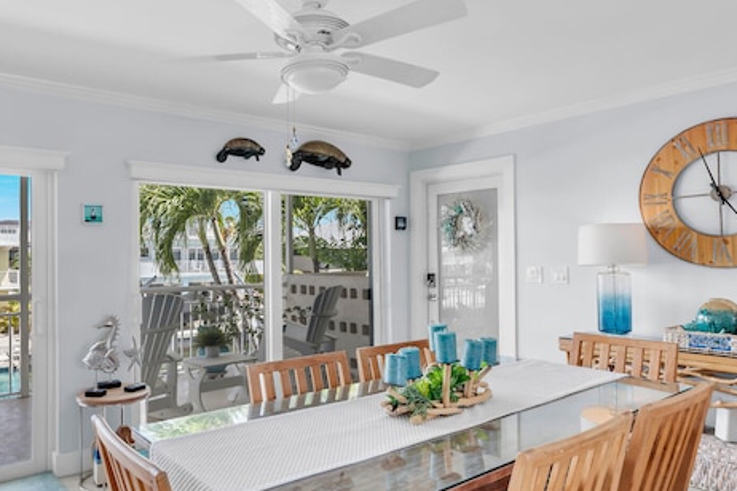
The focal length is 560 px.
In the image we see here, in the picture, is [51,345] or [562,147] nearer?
[51,345]

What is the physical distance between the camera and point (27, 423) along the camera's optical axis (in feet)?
11.3

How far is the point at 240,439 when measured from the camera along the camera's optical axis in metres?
1.69

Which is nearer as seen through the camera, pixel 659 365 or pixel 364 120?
pixel 659 365

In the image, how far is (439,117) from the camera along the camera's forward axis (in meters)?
4.19

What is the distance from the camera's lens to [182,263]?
3.83 metres

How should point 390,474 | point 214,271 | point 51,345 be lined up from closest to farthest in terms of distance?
1. point 390,474
2. point 51,345
3. point 214,271

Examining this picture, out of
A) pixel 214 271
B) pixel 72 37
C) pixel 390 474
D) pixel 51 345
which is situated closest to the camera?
pixel 390 474

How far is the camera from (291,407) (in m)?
2.07

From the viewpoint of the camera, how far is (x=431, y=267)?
5003mm

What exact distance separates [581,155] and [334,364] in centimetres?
247

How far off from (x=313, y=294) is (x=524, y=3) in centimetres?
281

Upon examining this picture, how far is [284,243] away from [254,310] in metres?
0.57

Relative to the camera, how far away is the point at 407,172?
512 centimetres

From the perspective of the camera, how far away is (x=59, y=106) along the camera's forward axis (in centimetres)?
312

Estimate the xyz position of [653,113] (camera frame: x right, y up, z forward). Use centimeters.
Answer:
(176, 82, 368)

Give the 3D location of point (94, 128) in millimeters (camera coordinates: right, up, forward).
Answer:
(-1661, 712, 3258)

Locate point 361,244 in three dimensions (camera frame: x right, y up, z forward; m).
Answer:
(-0.07, 0.01, 4.91)

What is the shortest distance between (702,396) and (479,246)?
9.76ft

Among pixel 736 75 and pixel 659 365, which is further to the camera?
pixel 736 75

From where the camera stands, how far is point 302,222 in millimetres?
4466

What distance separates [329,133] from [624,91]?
2.08 m

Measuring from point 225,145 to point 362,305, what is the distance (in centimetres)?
185
